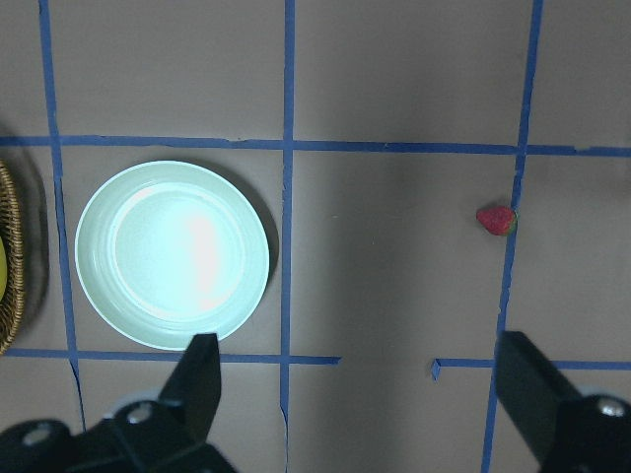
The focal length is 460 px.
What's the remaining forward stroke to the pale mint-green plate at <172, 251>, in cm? 32.3 cm.
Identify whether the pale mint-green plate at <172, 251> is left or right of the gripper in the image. Left.
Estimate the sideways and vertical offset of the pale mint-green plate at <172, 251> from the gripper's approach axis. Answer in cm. Left 17.9 cm, down 4.8 cm.
